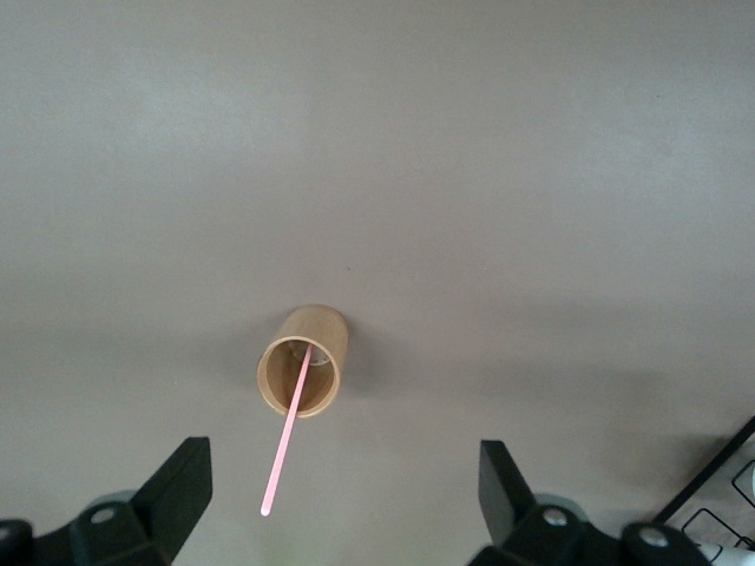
Question: Which way should I jog the tool to line it up with the pink chopstick, left or right?
(A) right
(B) left
Answer: (B)

Question: Is the gripper going to be short of the pink chopstick even after moving 0.5 metres in the direction it points?
(A) No
(B) Yes
Answer: (A)

Question: Up-down offset from the TCP line to the pink chopstick, per the wrist camera?
(A) up 0.142 metres
(B) down 0.142 metres
Answer: (B)

